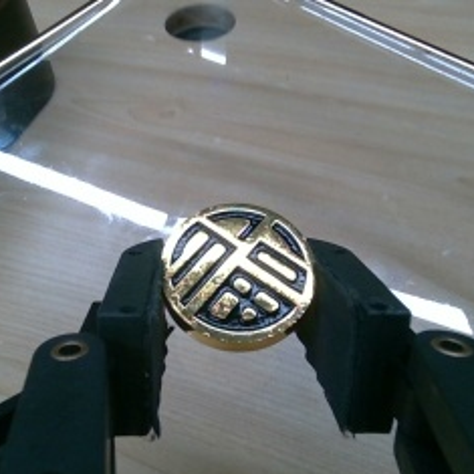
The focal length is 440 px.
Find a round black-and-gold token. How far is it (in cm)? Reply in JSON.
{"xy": [239, 273], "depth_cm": 9.0}
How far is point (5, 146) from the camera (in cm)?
24.4
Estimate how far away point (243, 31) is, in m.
0.30
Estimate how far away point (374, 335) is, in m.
0.07
